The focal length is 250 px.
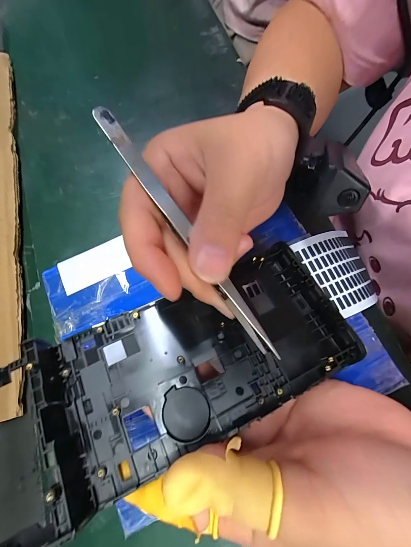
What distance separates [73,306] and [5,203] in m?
0.120

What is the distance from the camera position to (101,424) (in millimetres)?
109

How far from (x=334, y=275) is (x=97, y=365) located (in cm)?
17.1

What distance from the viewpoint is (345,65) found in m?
0.224

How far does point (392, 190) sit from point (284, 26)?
173 millimetres

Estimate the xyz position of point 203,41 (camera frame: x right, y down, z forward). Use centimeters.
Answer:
(-0.4, -27.1, 29.8)

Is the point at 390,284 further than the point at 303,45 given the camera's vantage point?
No

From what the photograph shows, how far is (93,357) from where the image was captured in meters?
0.122

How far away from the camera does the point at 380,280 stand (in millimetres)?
207

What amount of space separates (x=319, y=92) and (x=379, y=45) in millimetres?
48

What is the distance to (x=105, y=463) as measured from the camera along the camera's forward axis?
0.103 meters

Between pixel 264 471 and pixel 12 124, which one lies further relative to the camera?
pixel 12 124

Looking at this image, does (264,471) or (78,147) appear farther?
(78,147)

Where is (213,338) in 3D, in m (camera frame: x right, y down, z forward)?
(0.003, 0.035, 0.129)

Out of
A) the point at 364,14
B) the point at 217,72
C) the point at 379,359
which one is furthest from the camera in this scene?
the point at 217,72

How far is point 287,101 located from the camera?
144 millimetres

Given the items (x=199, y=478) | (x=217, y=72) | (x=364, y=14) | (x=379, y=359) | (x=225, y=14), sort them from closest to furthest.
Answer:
(x=199, y=478)
(x=379, y=359)
(x=364, y=14)
(x=217, y=72)
(x=225, y=14)

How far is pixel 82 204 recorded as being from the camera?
22.3 cm

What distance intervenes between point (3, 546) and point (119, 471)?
48 mm

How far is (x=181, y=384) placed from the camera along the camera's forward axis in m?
0.118

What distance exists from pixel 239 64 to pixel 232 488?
36.8 cm

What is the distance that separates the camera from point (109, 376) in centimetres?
11.8

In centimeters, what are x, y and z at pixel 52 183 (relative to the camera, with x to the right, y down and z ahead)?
(-14.8, -8.5, 23.5)
